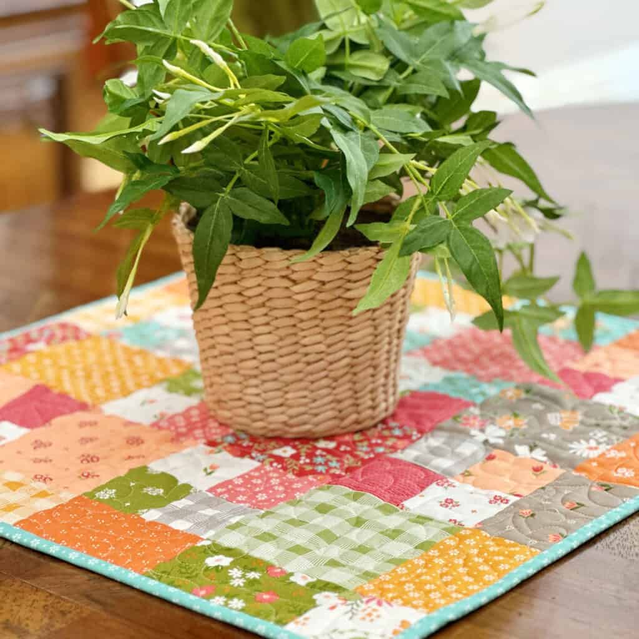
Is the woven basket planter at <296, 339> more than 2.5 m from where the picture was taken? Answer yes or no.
No.
